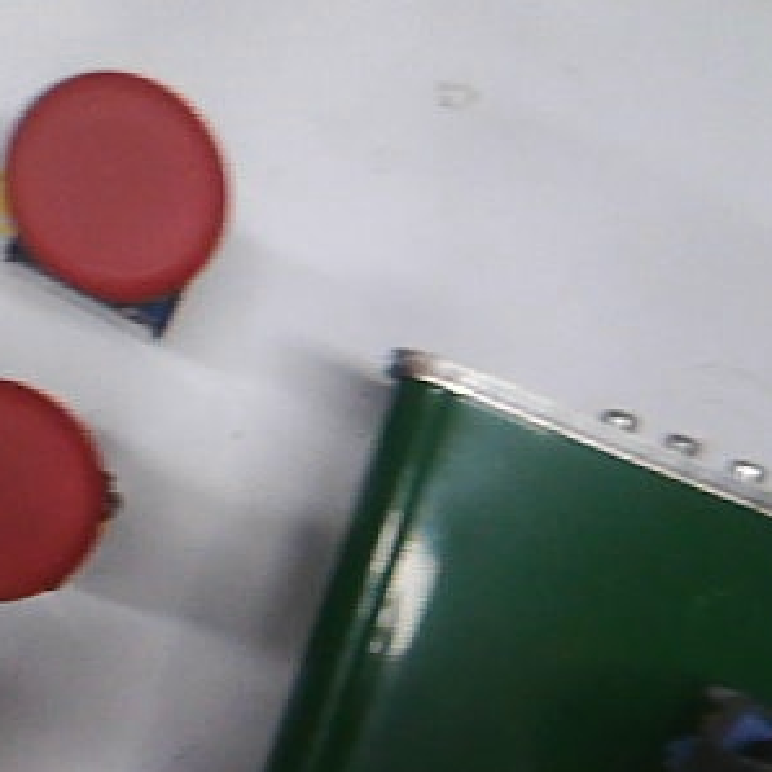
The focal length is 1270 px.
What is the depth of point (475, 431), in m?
0.23
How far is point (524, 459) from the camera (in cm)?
23.6
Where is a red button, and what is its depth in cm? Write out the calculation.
Location: (115, 182)
Endpoints: (115, 73), (115, 301)
Size in the image = 301 - 73 = 228 px
Actual size ≈ 3.8 cm
Distance from the camera = focal length × actual size / size in the image = 1270 × 3.8 / 228 = 21.2 cm
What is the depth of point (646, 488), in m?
0.24
